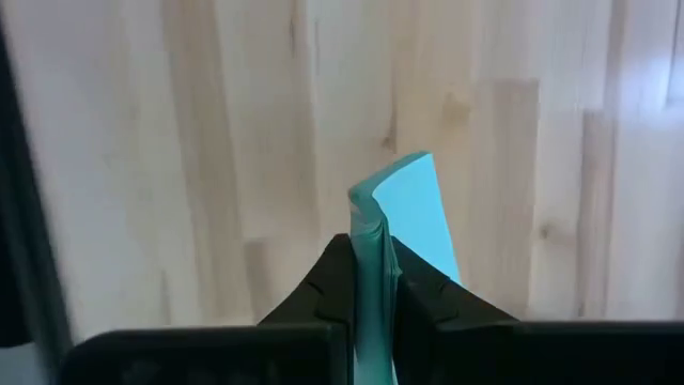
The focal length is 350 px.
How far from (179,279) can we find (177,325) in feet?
0.09

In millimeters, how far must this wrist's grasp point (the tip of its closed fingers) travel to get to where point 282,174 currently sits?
98

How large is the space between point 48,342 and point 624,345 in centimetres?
25.6

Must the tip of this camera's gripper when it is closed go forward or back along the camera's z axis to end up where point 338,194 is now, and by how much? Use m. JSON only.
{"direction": "forward", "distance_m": 0.090}

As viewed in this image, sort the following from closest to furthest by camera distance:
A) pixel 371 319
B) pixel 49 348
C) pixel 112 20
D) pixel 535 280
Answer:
pixel 371 319 < pixel 112 20 < pixel 49 348 < pixel 535 280

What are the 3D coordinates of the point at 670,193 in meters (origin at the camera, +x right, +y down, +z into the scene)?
(0.220, 0.002, 0.229)

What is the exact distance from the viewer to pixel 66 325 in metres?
0.19

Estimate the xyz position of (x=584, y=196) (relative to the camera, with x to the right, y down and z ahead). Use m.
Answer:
(0.157, 0.004, 0.221)

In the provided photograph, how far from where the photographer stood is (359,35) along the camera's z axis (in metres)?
0.18

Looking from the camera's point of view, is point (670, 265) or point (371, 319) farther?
point (670, 265)

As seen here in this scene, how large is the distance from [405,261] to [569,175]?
185 mm

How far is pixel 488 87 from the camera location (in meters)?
0.20

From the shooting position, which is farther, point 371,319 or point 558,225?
point 558,225

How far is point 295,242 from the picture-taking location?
20.1cm

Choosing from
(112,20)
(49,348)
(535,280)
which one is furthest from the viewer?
(535,280)

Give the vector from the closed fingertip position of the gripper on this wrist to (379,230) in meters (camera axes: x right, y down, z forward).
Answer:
(-0.001, -0.009, -0.024)

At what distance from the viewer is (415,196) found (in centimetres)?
13.3

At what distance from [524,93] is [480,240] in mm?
91

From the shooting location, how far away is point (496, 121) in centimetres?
20.4

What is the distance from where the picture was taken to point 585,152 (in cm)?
21.6

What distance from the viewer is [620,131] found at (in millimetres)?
216

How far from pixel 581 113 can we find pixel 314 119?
0.16 m

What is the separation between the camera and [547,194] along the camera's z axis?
21.7 centimetres

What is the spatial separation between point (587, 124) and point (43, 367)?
0.35m

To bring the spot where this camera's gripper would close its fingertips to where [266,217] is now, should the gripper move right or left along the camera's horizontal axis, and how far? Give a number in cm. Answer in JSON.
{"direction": "left", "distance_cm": 5.2}

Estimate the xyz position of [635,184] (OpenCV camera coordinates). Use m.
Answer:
(0.193, -0.003, 0.225)

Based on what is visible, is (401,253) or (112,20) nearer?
(401,253)
